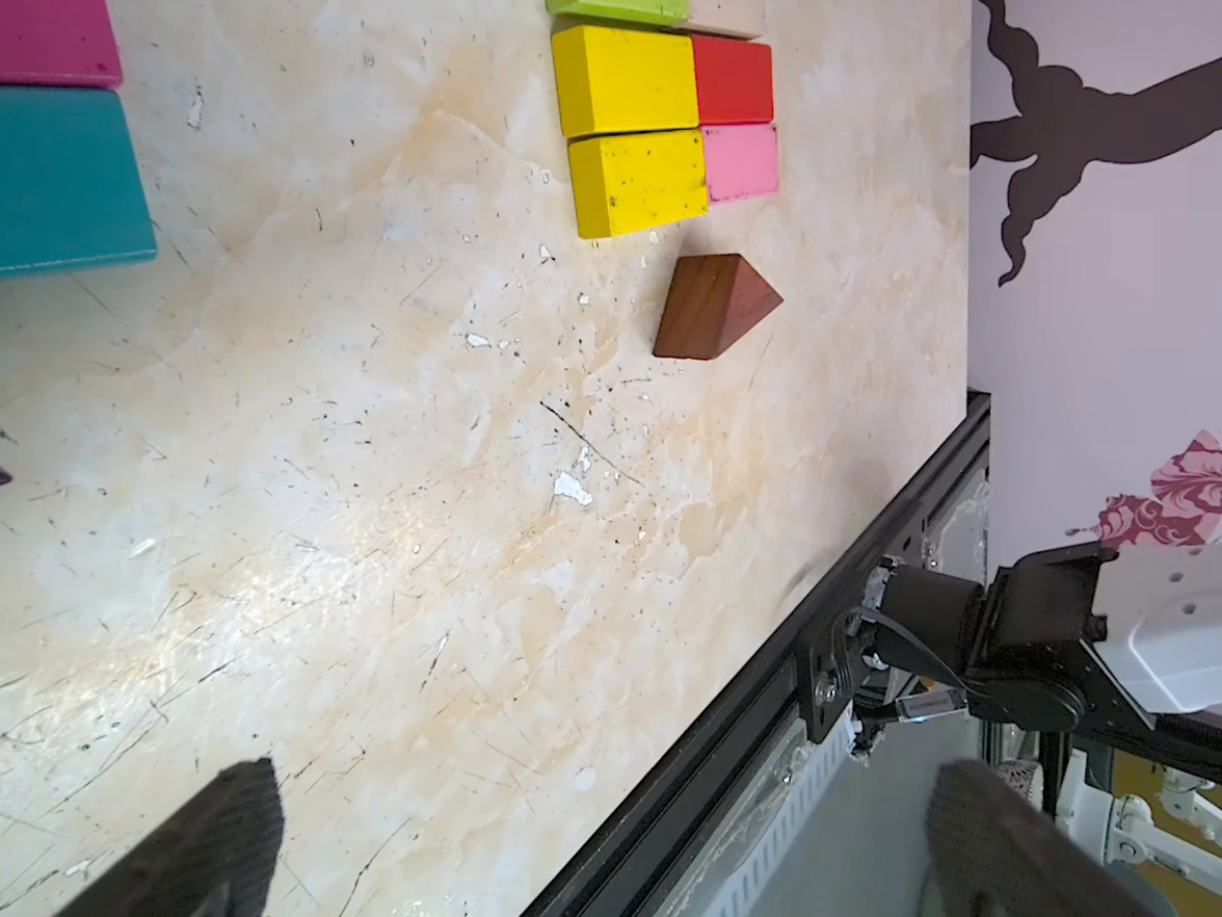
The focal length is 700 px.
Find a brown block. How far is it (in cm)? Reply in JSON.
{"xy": [723, 299], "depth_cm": 26.6}
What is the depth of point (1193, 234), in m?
0.56
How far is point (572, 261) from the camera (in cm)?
24.1
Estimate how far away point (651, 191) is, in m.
0.25
